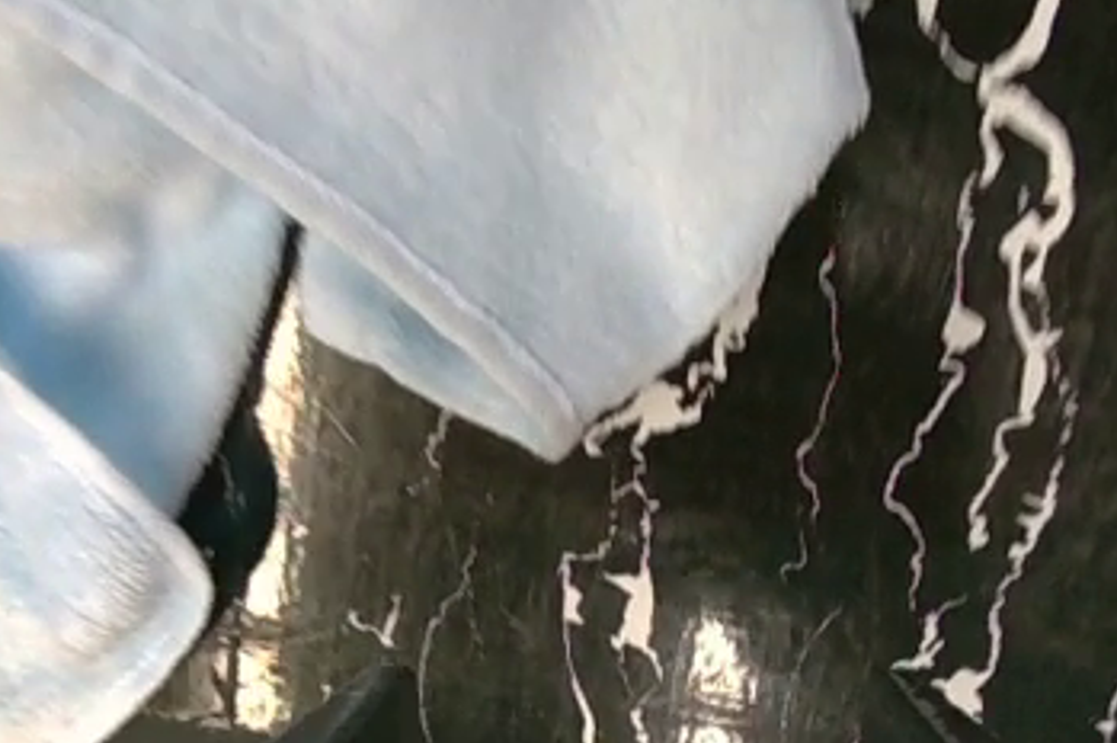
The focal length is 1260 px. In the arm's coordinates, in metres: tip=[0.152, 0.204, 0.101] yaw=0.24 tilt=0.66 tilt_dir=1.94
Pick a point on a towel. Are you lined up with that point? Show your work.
Towel: pixel (1, 43)
Spot straight below the gripper: (689, 539)
Error right in the picture ≈ -0.087 m
Error up in the picture ≈ 0.080 m
Picture right, in the arm's axes = (cos(yaw), sin(yaw)) = (cos(0.24), sin(0.24)) = (0.971, 0.238)
Picture up, in the arm's axes = (-sin(yaw), cos(yaw)) = (-0.238, 0.971)
Move = error right × picture right + error up × picture up = -0.087 × (0.971, 0.238) + 0.080 × (-0.238, 0.971) = (-0.104, 0.057) m
New position = tip + move = (0.152, 0.204) + (-0.104, 0.057) = (0.048, 0.261) m
Distance to move = √((-0.104)² + 0.057²) = 0.119 m
Lined up (within 0.02 m)? 0.119 ≥ 0.02, so no
